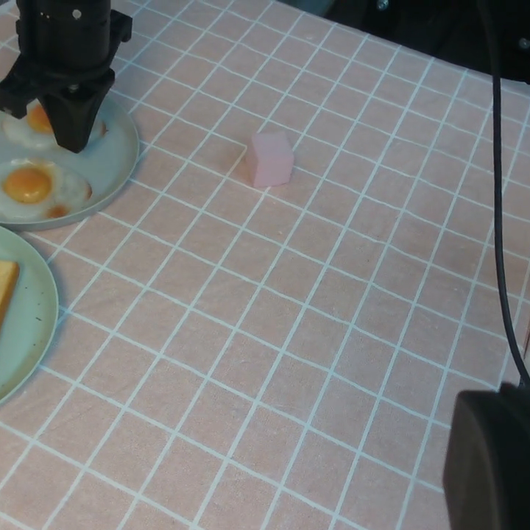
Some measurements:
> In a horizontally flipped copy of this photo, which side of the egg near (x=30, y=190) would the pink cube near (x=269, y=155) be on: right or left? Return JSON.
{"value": "left"}
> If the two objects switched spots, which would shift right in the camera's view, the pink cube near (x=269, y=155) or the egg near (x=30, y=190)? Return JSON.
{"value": "the egg"}
